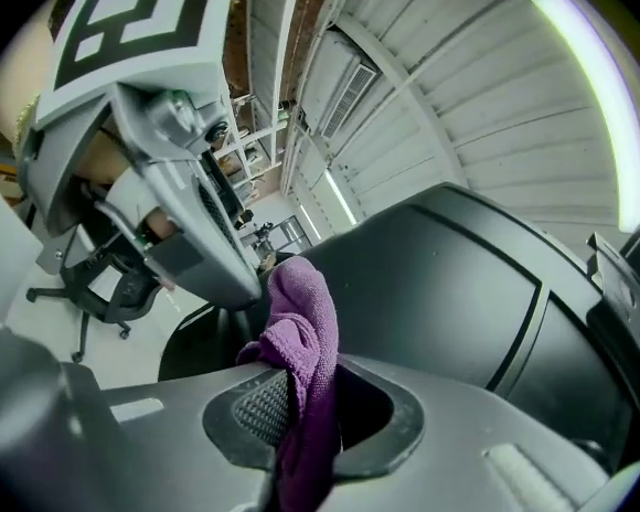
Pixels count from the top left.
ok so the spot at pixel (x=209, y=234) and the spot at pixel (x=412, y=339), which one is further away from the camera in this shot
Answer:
The spot at pixel (x=412, y=339)
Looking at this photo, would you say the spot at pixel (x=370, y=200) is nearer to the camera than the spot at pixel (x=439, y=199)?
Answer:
No
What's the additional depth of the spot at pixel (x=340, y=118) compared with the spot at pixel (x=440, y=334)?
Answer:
65.0 inches
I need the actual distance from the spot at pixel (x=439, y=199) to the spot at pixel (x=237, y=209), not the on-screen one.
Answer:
23.1 inches
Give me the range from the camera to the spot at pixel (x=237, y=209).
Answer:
21.3 inches
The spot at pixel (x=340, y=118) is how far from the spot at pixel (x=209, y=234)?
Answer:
95.9 inches
